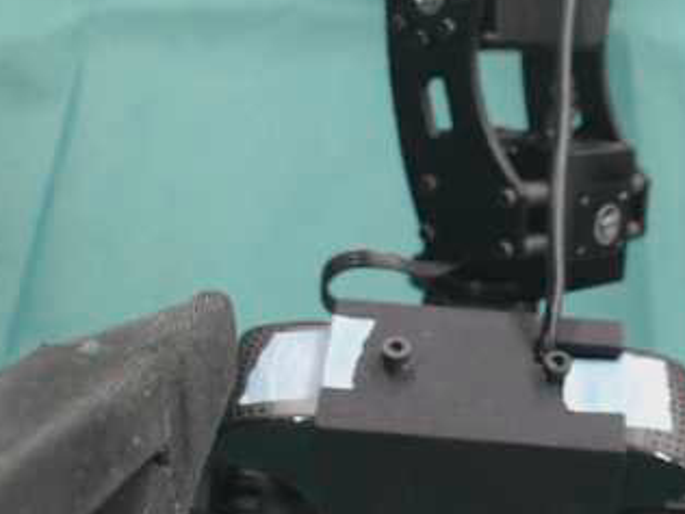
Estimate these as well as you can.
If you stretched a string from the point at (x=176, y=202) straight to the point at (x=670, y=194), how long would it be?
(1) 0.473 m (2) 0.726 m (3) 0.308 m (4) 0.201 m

(4) 0.201 m

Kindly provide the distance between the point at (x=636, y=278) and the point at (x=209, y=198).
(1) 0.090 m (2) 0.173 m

(2) 0.173 m

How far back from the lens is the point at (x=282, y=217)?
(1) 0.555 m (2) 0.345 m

(1) 0.555 m

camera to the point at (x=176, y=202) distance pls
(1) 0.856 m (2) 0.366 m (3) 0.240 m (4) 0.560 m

(4) 0.560 m

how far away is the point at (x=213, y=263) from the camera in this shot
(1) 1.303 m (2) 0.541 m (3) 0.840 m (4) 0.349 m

(2) 0.541 m

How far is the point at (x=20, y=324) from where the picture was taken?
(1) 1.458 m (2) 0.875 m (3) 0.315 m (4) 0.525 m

(4) 0.525 m

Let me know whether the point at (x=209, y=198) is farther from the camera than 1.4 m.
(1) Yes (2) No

(2) No

